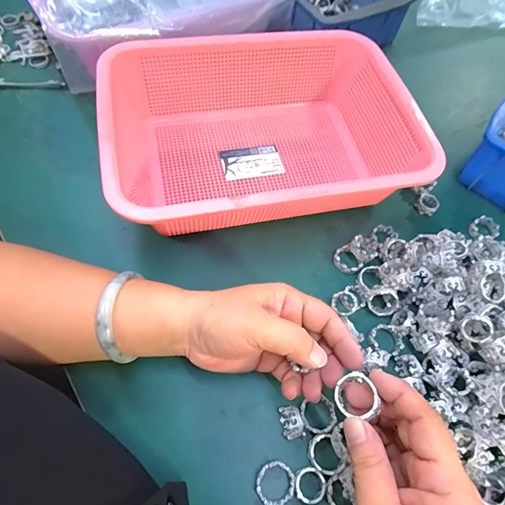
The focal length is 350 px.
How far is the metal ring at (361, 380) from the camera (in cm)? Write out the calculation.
Edges: (357, 370), (358, 418)
Physical size ≈ 3.0 cm
Apparent size = sqrt((358 - 357)^2 + (418 - 370)^2) = 48 px
Distance = focal length * physical size / apparent size = 350 * 3.0 / 48 = 21.9 cm
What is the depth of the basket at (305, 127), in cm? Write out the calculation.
Edges: (101, 184), (444, 151)
Physical size ≈ 35.8 cm
Apparent size = sqrt((444 - 101)^2 + (184 - 151)^2) = 345 px
Distance = focal length * physical size / apparent size = 350 * 35.8 / 345 = 36.3 cm
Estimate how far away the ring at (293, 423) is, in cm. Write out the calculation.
Edges: (287, 406), (295, 438)
Physical size ≈ 2.6 cm
Apparent size = sqrt((295 - 287)^2 + (438 - 406)^2) = 33 px
Distance = focal length * physical size / apparent size = 350 * 2.6 / 33 = 27.6 cm
